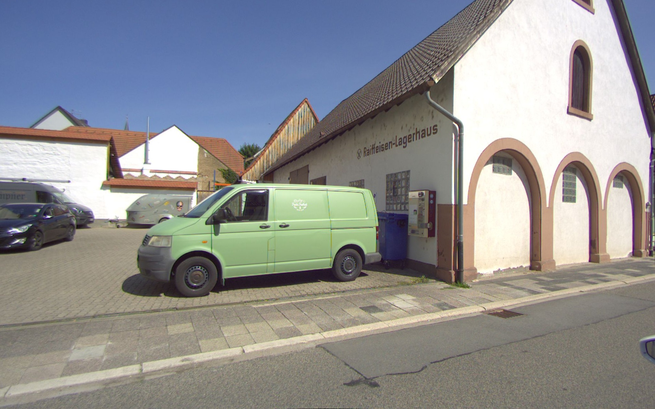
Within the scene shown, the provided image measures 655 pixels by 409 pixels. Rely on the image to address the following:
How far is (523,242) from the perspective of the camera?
9.02 m

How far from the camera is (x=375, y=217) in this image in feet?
24.3

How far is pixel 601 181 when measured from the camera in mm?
10953

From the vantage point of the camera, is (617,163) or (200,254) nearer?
(200,254)

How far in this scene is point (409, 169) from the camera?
848cm

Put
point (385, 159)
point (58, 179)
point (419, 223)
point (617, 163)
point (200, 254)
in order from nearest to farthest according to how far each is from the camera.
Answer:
point (200, 254) → point (419, 223) → point (385, 159) → point (617, 163) → point (58, 179)

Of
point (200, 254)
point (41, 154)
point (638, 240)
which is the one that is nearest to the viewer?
point (200, 254)

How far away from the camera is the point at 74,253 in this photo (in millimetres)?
9746

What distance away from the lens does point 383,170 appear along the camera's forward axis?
32.0ft

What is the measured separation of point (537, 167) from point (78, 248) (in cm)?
1371

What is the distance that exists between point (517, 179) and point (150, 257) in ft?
28.5

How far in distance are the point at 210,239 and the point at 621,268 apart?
10.5 m

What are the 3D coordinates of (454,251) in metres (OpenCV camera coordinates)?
(2.67, 0.92, 7.19)

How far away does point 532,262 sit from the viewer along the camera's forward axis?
9.02 meters

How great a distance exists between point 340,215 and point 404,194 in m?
2.54

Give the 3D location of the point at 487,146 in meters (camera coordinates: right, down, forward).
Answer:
(3.61, -1.34, 7.69)

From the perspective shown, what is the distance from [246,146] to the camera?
54.2m

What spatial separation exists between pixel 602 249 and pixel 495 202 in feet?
18.2

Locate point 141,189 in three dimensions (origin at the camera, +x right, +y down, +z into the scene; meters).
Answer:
(-12.39, -1.09, 22.07)

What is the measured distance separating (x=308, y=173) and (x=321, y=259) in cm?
1011

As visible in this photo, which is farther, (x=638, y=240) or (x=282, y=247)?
(x=638, y=240)

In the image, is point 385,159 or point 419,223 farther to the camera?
point 385,159

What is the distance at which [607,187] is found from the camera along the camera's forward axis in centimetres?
1168
